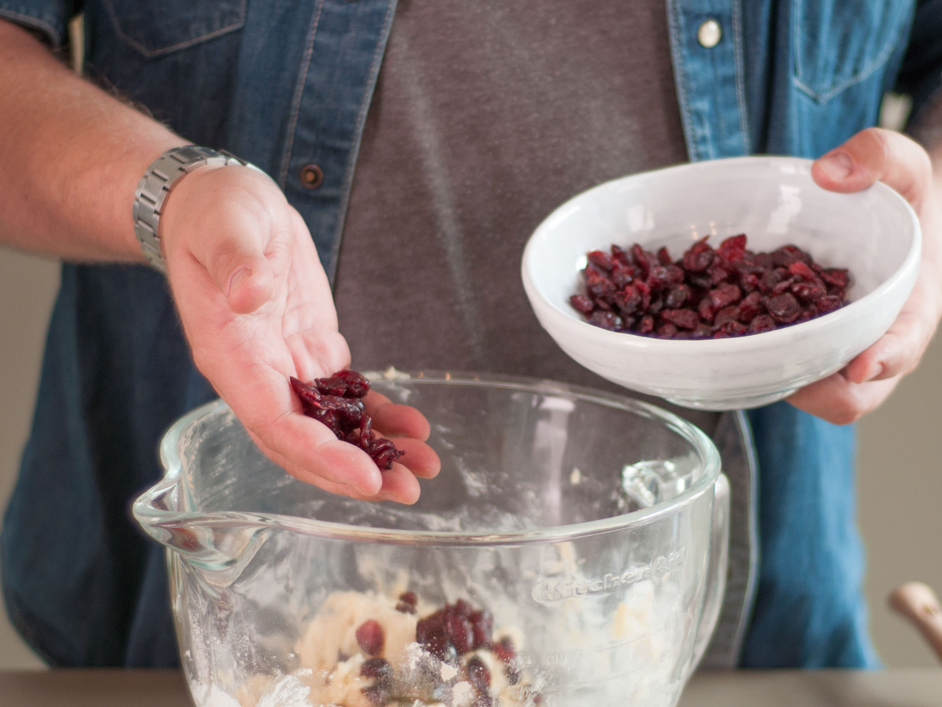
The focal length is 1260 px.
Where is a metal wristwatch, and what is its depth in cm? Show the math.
Location: (164, 186)
Endpoints: (136, 236), (201, 147)
Size in pixels = sqrt((201 - 136)**2 + (236 - 147)**2) = 110 px
Physical size ~ 4.8 cm
Depth = focal length * physical size / size in pixels = 1260 * 4.8 / 110 = 55.0 cm
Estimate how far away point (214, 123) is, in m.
0.67
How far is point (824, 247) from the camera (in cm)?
60.6
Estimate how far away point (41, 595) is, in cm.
74.3
